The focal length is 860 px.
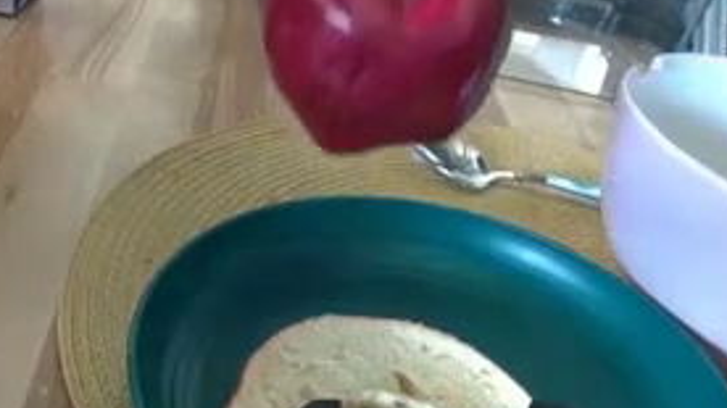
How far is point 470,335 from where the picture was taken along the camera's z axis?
1.043 feet

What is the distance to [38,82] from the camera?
0.453 m

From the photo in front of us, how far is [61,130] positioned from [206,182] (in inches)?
3.15

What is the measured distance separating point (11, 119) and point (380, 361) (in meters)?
0.243

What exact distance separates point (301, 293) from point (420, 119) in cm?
9.6

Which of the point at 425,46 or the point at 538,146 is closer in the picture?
the point at 425,46

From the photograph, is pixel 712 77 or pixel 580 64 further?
pixel 580 64

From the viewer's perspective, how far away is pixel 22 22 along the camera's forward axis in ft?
1.689

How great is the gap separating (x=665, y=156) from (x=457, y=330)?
97 mm

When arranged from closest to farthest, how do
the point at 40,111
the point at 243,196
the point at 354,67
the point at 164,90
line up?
1. the point at 354,67
2. the point at 243,196
3. the point at 40,111
4. the point at 164,90

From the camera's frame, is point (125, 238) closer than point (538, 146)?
Yes

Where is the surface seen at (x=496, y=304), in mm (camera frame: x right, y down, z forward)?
(53, 40, 336)

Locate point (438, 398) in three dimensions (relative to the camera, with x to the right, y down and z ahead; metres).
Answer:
(0.023, 0.061, 0.262)

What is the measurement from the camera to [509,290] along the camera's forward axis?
1.121ft

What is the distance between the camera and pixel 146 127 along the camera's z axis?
1.425 feet

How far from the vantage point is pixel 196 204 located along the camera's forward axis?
377mm

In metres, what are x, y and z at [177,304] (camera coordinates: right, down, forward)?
(-0.060, 0.033, 0.276)

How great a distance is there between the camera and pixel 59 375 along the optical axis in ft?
0.904

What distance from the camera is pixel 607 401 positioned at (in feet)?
0.985

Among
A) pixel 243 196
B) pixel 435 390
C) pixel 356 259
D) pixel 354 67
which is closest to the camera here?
pixel 354 67

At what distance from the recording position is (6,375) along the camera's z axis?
0.888ft

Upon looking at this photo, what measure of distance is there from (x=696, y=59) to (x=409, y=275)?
17.5cm

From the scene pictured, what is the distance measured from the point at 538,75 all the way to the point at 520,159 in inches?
5.99
